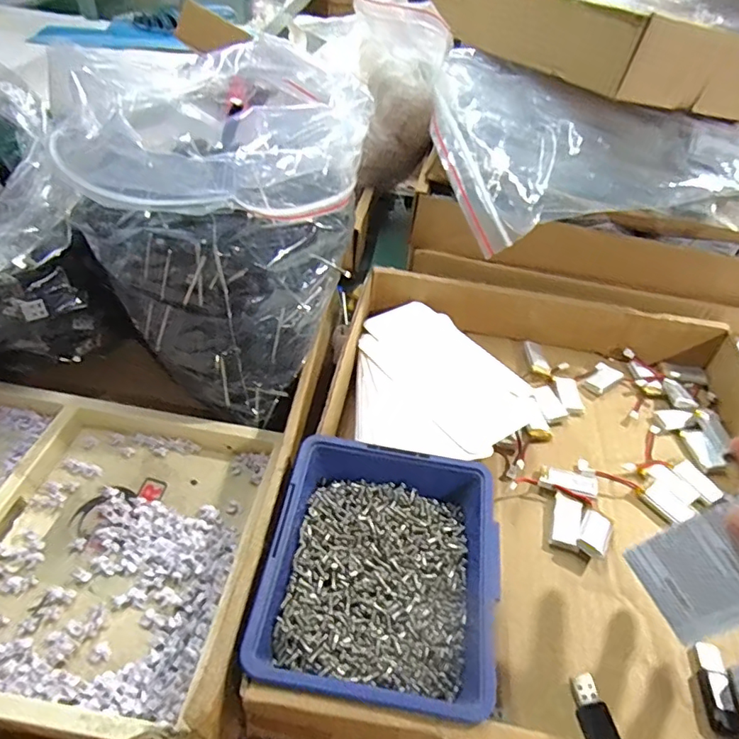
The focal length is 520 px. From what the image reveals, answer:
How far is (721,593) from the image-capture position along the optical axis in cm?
26.2

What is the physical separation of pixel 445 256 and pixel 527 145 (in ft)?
0.416

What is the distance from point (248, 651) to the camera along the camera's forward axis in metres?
0.251

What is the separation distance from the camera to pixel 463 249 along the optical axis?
524 mm

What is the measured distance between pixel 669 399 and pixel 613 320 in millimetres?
87

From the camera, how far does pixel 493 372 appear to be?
439 mm

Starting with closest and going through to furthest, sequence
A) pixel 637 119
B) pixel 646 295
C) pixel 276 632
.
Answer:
pixel 276 632 < pixel 637 119 < pixel 646 295

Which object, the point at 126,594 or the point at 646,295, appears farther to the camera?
the point at 646,295

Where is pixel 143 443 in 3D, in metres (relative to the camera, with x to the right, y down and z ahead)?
(-0.168, 0.055, 0.387)

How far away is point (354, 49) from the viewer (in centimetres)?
58.1

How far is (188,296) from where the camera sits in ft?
1.125

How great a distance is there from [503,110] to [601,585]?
1.309 feet

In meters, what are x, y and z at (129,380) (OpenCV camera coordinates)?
(-0.205, 0.009, 0.444)

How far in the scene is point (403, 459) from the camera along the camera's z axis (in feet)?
1.098

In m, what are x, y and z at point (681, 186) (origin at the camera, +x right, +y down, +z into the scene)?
(0.257, -0.151, 0.428)

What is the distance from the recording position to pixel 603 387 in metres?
0.481

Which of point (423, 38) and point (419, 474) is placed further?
point (423, 38)

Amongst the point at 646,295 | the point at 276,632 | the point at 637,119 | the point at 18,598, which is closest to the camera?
the point at 276,632

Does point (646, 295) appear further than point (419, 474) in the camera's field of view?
Yes

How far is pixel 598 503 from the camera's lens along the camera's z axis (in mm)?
393

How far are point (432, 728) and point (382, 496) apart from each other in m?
0.129

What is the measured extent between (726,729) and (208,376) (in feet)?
1.244

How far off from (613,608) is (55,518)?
0.369 metres
